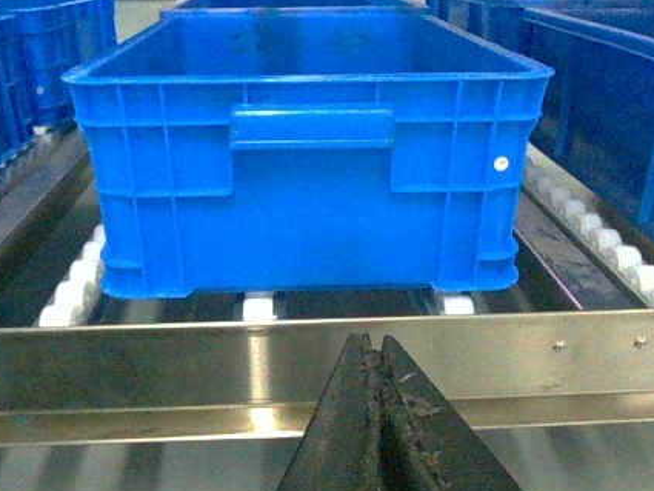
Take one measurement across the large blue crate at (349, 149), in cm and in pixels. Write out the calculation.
Physical size: about 28.9 cm
Edge pixels: (91, 155), (525, 146)
Size in the image = sqrt((525 - 91)^2 + (155 - 146)^2) = 434 px
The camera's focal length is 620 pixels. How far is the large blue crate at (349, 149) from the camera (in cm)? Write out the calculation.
Distance from the camera = focal length * physical size / size in the image = 620 * 28.9 / 434 = 41.3 cm
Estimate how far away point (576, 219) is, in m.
0.611
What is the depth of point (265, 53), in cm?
78.4
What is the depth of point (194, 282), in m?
0.451
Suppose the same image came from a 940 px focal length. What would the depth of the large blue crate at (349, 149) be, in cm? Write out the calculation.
Distance from the camera = focal length * physical size / size in the image = 940 * 28.9 / 434 = 62.6 cm
